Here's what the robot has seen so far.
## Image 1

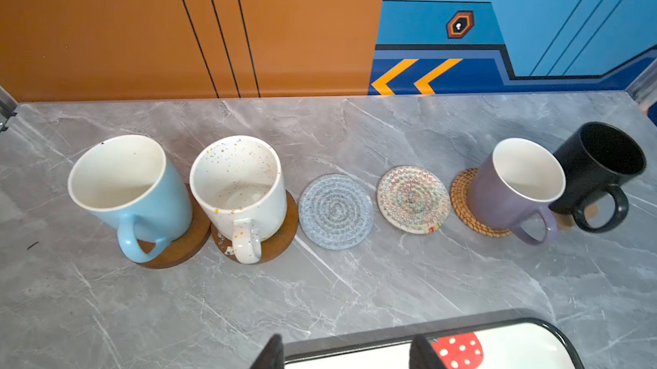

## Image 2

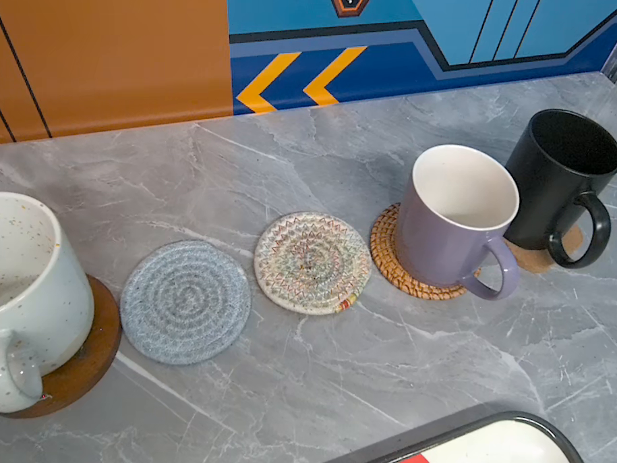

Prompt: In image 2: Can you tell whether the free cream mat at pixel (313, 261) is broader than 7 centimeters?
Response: Yep

